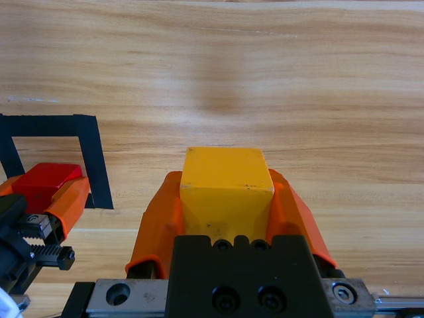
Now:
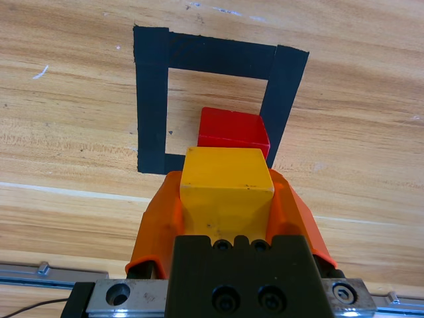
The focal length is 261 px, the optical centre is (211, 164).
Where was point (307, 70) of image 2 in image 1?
[100, 127]
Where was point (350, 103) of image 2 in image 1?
[140, 143]
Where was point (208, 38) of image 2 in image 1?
[28, 116]
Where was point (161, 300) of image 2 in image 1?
on the gripper
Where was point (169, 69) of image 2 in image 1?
[12, 137]
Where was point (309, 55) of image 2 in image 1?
[97, 117]
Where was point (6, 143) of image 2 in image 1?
out of view
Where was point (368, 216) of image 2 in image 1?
hidden
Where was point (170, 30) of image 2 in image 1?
[3, 114]
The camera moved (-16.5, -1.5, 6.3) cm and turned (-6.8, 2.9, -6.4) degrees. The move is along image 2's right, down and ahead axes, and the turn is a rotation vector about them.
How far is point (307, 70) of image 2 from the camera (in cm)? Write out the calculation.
In image 1: (100, 127)
Lens distortion: small
Corrected for the turn = (100, 127) rotated by (6.8, -2.9, 6.4) degrees = (88, 80)
Disparity in x = 88 - 307 = -219 px
Pixels from centre = 88 - 211 = -123 px
Depth = (focal length * move right - pixels from centre * move ahead) / disparity = (261 * (-16.5) - (-123) * 6.3) / (-219) = (-4306.5 - (-774.9)) / (-219) = -3531.6 / (-219) = 16.1 cm
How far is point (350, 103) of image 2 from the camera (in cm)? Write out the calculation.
In image 1: (140, 143)
Lens distortion: small
Corrected for the turn = (140, 143) rotated by (6.8, -2.9, 6.4) degrees = (129, 102)
Disparity in x = 129 - 350 = -221 px
Pixels from centre = 129 - 211 = -82 px
Depth = (focal length * move right - pixels from centre * move ahead) / disparity = (261 * (-16.5) - (-82) * 6.3) / (-221) = (-4306.5 - (-516.6)) / (-221) = -3789.9 / (-221) = 17.1 cm
